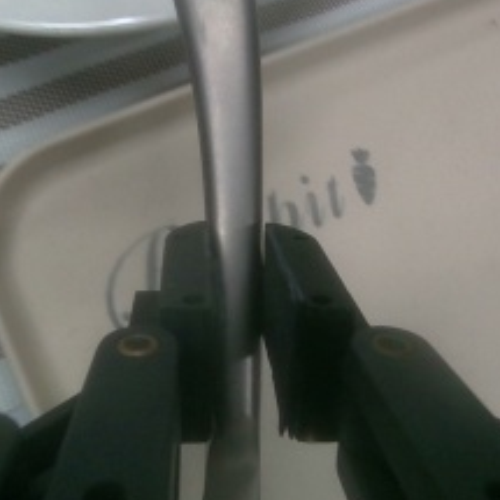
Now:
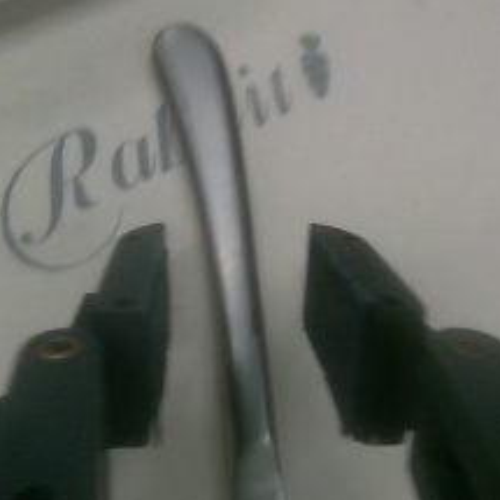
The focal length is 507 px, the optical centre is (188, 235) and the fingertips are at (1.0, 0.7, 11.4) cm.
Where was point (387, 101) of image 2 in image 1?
[424, 207]
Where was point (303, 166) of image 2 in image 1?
[352, 262]
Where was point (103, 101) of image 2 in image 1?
[184, 202]
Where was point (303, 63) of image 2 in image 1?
[354, 174]
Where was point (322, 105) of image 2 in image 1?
[370, 209]
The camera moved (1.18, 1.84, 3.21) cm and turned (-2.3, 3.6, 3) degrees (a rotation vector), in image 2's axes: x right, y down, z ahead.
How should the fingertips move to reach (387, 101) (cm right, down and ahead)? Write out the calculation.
In image 1: (424, 207)
Lens distortion: small
Corrected for the turn = (424, 207) rotated by (2.3, -3.6, -3) degrees = (385, 176)
Parallax in y = 176 − 101 = 75 px
Pixels from centre = 176 − 235 = -59 px
Depth = (focal length × move down − pixels from centre × move ahead) ÷ parallax = (507 × 1.84 − (-59) × 3.21) ÷ 75 = (932.88 − (-189.39)) ÷ 75 = 1122.27 ÷ 75 = 15.0 cm
Right of the camera = (x − centre x) × depth ÷ focal length = (387 − 188) × 15.0 ÷ 507 = 5.9 cm
Down from the camera = (y − centre y) × depth ÷ focal length = (101 − 235) × 15.0 ÷ 507 = -4.0 cm
From the fingertips = (right, down, depth) − fingertips = (5.9, -4.0, 15.0) − (1.0, 0.7, 11.4) = (4.9, -4.7, 3.6) cm
Would closing now pinch that exact spot? no
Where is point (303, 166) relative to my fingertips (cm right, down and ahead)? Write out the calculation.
In image 1: (352, 262)
Lens distortion: small
Corrected for the turn = (352, 262) rotated by (2.3, -3.6, -3) degrees = (318, 234)
Parallax in y = 234 − 166 = 68 px
Pixels from centre = 234 − 235 = -1 px
Depth = (focal length × move down − pixels from centre × move ahead) ÷ parallax = (507 × 1.84 − (-1) × 3.21) ÷ 68 = (932.88 − (-3.21)) ÷ 68 = 936.09 ÷ 68 = 13.8 cm
Right of the camera = (x − centre x) × depth ÷ focal length = (303 − 188) × 13.8 ÷ 507 = 3.1 cm
Down from the camera = (y − centre y) × depth ÷ focal length = (166 − 235) × 13.8 ÷ 507 = -1.9 cm
From the fingertips = (right, down, depth) − fingertips = (3.1, -1.9, 13.8) − (1.0, 0.7, 11.4) = (2.1, -2.6, 2.4) cm
Would closing now pinch that exact spot? no
